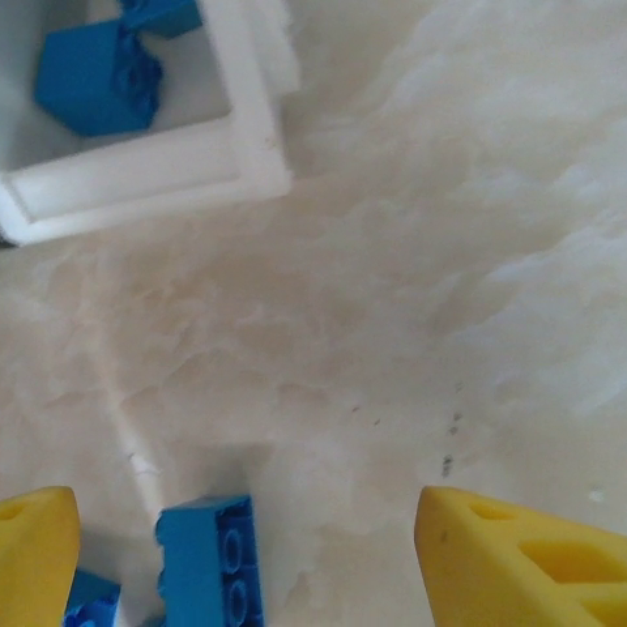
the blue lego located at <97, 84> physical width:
0.053 m
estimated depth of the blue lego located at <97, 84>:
0.200 m
